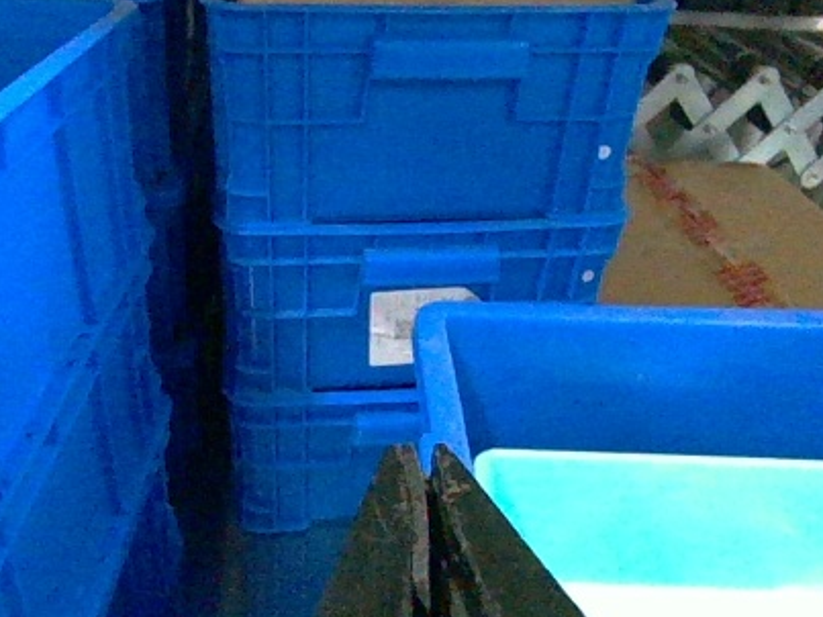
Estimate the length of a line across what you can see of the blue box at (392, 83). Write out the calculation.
Physical span: about 29.9 cm
Endpoints: (213, 76), (640, 94)
Span in pixels = sqrt((640 - 213)^2 + (94 - 76)^2) = 427 px
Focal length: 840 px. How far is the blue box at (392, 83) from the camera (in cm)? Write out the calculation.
Depth = focal length * physical span / span in pixels = 840 * 29.9 / 427 = 58.8 cm
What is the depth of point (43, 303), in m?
0.408
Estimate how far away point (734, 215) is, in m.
0.954
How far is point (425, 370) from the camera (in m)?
0.424
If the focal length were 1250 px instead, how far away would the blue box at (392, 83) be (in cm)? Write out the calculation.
Depth = focal length * physical span / span in pixels = 1250 * 29.9 / 427 = 87.5 cm
